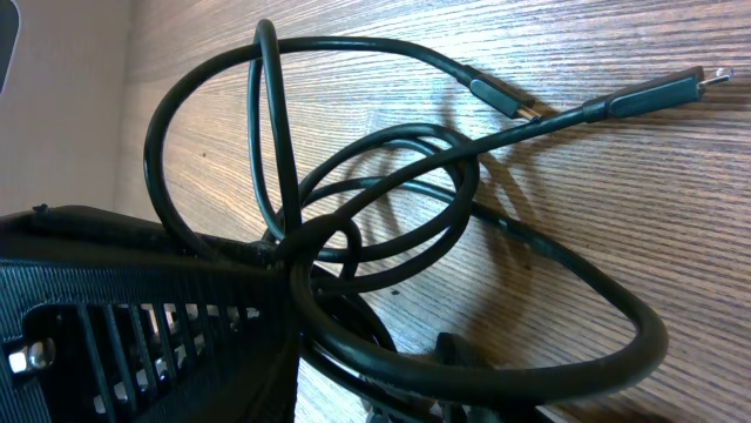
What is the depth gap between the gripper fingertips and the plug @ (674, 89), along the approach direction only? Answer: Around 0.038 metres to go.
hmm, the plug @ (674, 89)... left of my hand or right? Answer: Going by the photo, right.
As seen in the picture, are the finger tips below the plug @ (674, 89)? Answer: Yes.
